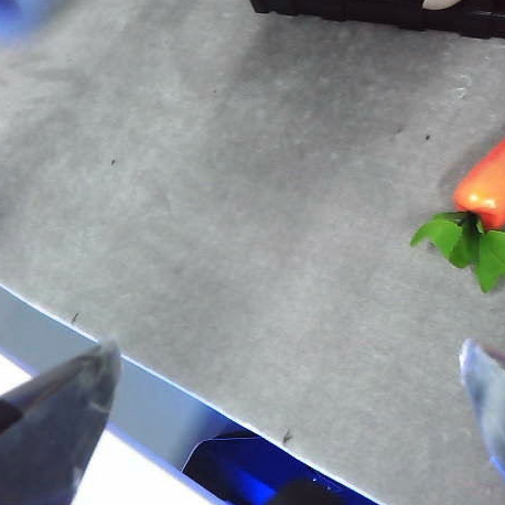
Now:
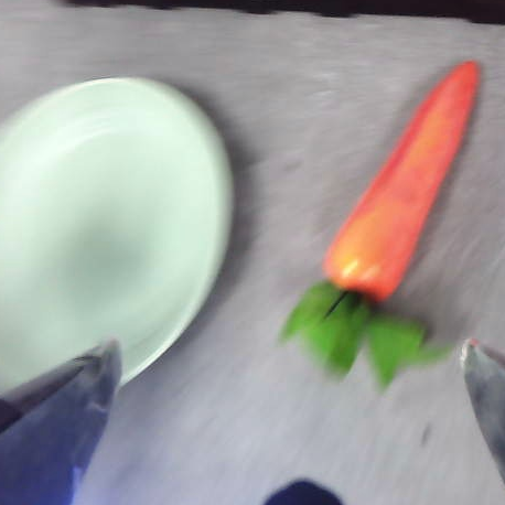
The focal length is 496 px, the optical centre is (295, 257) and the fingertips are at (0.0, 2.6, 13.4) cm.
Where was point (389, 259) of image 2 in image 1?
out of view
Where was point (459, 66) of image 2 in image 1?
out of view
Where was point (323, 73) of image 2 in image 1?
[459, 75]
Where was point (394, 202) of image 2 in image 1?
out of view
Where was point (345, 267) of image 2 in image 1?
[471, 196]
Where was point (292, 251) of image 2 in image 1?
[422, 195]
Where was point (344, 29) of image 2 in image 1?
[480, 46]
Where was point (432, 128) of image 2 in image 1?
out of view
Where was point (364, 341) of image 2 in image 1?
[476, 256]
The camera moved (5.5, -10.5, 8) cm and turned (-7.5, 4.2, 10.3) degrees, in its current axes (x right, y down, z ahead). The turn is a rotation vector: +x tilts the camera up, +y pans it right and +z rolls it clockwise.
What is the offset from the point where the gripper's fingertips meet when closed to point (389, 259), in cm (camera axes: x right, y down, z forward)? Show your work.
Match in image 1: out of view, so can't triangulate
Depth ≈ 24.3 cm
Right of the camera = (x − centre x) × depth / focal length = (389 − 295) × 24.3 / 496 = 4.6 cm
Down from the camera = (y − centre y) × depth / focal length = (259 − 257) × 24.3 / 496 = 0.1 cm
From the fingertips = (right, down, depth) − fingertips = (4.6, 0.1, 24.3) − (0.0, 2.6, 13.4) = (4.6, -2.5, 10.9) cm
Between the fingers? no
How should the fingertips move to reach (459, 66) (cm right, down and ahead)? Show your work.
Match in image 1: out of view, so can't triangulate
Depth ≈ 27.5 cm
Right of the camera = (x − centre x) × depth / focal length = (459 − 295) × 27.5 / 496 = 9.1 cm
Down from the camera = (y − centre y) × depth / focal length = (66 − 257) × 27.5 / 496 = -10.6 cm
From the fingertips = (right, down, depth) − fingertips = (9.1, -10.6, 27.5) − (0.0, 2.6, 13.4) = (9.1, -13.2, 14.1) cm
Between the fingers? no
